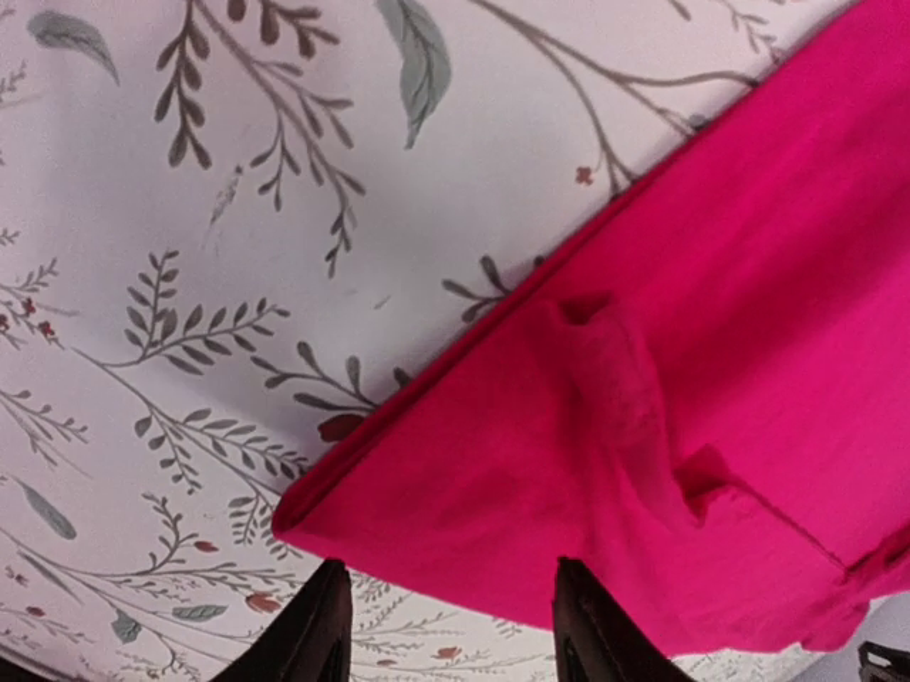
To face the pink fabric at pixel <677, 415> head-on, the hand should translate 2.2 in to the right and 0.8 in up.
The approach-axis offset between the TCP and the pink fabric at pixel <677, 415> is 1.2 in.
